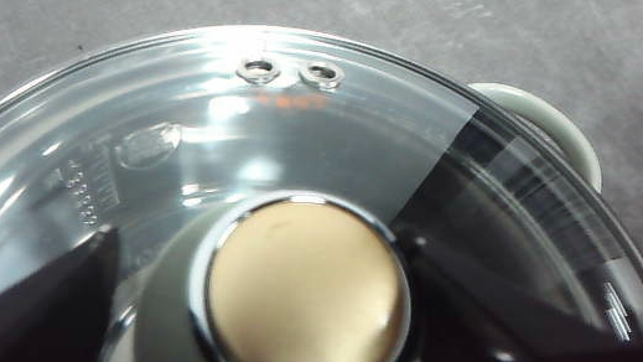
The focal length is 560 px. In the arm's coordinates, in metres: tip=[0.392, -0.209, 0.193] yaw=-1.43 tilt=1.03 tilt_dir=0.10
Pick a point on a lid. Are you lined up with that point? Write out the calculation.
Lid: at (160, 165)
Where the gripper would land if lowered straight down: (255, 243)
Offset right in the image ≈ -0.032 m
Offset up in the image ≈ 0.059 m
Image right, in the arm's axes = (cos(yaw), sin(yaw)) = (cos(-1.43), sin(-1.43)) = (0.140, -0.990)
Image up, in the arm's axes = (-sin(yaw), cos(yaw)) = (0.990, 0.140)
Move = offset right * image right + offset up * image up = -0.032 * (0.140, -0.990) + 0.059 * (0.990, 0.140) = (0.054, 0.040) m
Goal = tip + move = (0.392, -0.209) + (0.054, 0.040) = (0.446, -0.169) m
Length of the move = sqrt(0.054^2 + 0.040^2) = 0.067 m
Lined up (within 0.02 m)? 0.067 >= 0.02, so no
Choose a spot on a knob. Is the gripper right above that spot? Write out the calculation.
Knob: at (306, 301)
Where the gripper would land if lowered straight down: (255, 243)
Offset right in the image ≈ 0.009 m
Offset up in the image ≈ -0.020 m
Image right, in the arm's axes = (cos(yaw), sin(yaw)) = (cos(-1.43), sin(-1.43)) = (0.140, -0.990)
Image up, in the arm's axes = (-sin(yaw), cos(yaw)) = (0.990, 0.140)
Move = offset right * image right + offset up * image up = 0.009 * (0.140, -0.990) + (-0.020) * (0.990, 0.140) = (-0.019, -0.012) m
Goal = tip + move = (0.392, -0.209) + (-0.019, -0.012) = (0.373, -0.221) m
Length of the move = sqrt((-0.019)^2 + (-0.012)^2) = 0.022 m
Lined up (within 0.02 m)? 0.022 >= 0.02, so no
